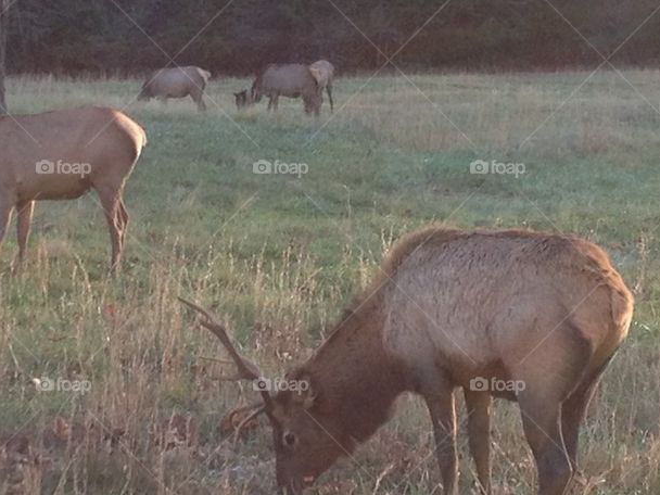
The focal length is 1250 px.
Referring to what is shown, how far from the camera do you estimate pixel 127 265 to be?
31.8 ft

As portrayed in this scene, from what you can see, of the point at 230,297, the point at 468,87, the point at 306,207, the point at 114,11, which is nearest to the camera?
the point at 230,297

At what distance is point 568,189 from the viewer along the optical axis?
13.7 metres

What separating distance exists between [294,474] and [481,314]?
1.12m

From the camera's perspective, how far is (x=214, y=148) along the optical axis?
15587mm

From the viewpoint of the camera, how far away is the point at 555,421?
4968 millimetres

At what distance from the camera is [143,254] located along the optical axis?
10064 mm

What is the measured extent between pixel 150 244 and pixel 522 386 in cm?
583

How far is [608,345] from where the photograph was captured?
200 inches

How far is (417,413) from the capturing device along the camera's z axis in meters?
6.51

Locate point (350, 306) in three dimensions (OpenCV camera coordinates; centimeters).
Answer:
(9, 27, 577)

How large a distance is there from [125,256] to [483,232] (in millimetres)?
5123

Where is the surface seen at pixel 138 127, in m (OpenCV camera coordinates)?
(-1.66, -1.04, 10.71)

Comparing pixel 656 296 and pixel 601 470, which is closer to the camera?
pixel 601 470

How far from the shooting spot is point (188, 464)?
550 cm

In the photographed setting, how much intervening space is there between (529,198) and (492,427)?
708 centimetres

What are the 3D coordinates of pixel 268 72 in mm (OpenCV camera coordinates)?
(-1210, -3460, 24530)

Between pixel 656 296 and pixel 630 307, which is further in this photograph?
pixel 656 296

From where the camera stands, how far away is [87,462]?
5489 mm

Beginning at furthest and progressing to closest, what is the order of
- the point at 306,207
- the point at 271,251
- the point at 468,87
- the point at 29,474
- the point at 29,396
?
1. the point at 468,87
2. the point at 306,207
3. the point at 271,251
4. the point at 29,396
5. the point at 29,474

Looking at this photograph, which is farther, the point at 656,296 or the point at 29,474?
the point at 656,296

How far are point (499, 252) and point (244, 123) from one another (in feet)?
47.5

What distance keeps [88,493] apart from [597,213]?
7902 millimetres
